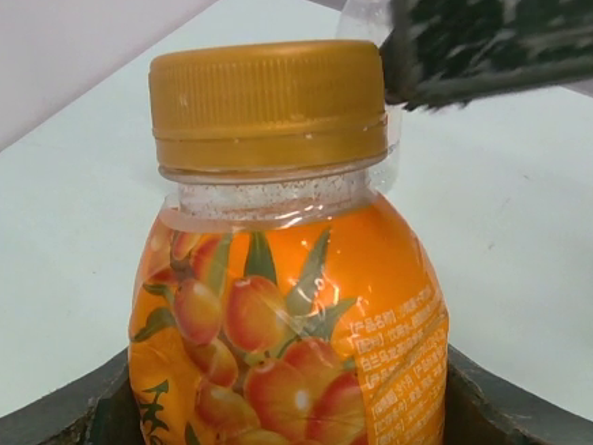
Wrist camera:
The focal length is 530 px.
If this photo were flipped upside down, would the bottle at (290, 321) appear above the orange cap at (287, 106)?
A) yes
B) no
A
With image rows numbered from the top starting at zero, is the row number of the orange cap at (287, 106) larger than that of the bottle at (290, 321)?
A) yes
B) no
B
